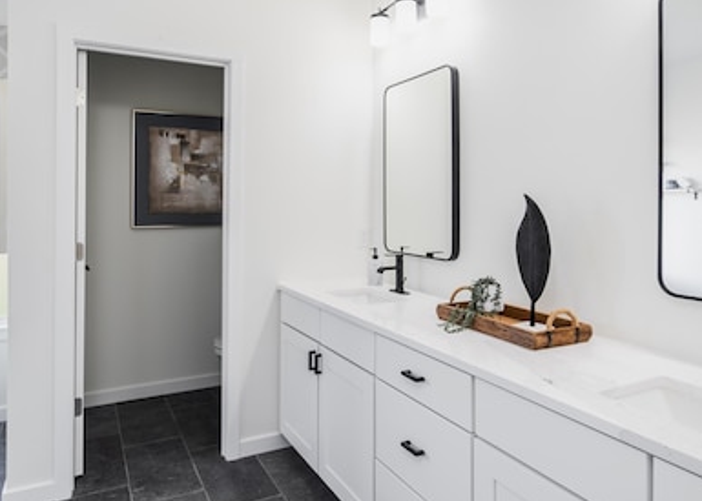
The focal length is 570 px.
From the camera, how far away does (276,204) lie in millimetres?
3007

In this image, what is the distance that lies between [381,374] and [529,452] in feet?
2.47

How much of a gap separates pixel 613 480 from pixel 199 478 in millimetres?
2143

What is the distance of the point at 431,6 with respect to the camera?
248cm

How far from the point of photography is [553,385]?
134 cm

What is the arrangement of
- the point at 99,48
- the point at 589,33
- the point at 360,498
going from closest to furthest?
the point at 589,33 < the point at 360,498 < the point at 99,48

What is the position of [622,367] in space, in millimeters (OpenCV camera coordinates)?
(737, 313, 1514)

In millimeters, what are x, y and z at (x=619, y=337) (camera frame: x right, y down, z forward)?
(855, 276, 1775)

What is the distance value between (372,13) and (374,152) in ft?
2.61

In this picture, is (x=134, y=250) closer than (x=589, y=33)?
No

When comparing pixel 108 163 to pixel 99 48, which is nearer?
pixel 99 48

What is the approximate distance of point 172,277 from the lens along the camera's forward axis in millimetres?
3941

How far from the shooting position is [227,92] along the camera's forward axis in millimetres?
2911

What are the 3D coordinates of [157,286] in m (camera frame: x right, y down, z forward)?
(-1.27, 0.23, 3.90)

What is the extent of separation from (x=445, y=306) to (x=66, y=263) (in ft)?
5.48

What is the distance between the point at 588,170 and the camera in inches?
72.6

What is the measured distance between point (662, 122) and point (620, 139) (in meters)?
0.17

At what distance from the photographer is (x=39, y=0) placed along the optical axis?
8.11ft

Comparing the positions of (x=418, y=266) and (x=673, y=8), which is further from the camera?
(x=418, y=266)

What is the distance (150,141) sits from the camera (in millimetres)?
3770

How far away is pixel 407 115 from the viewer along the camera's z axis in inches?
111

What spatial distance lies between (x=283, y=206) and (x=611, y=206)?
5.70ft

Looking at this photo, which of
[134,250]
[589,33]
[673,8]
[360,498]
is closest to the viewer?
[673,8]
